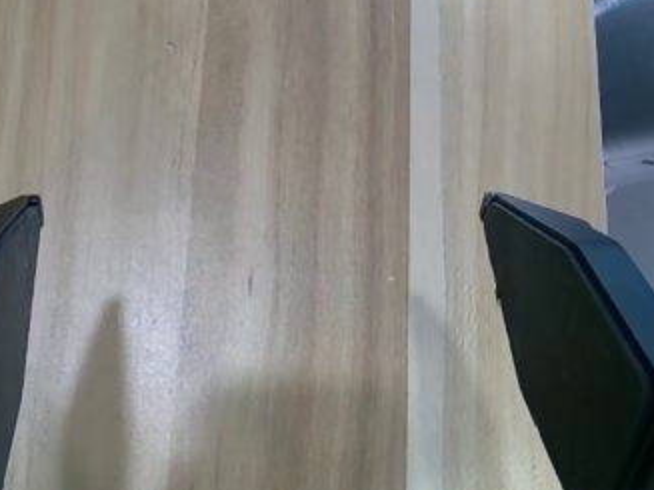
From where the picture was taken, pixel x=239, y=237 is about 20.7 cm away.
Pixel x=5, y=35 has a depth from the camera of 21.1 cm.
From the viewpoint of this photo, pixel x=125, y=177 is 20.7 cm away.
Measured from the camera, pixel x=365, y=71 is 22.1 cm away.
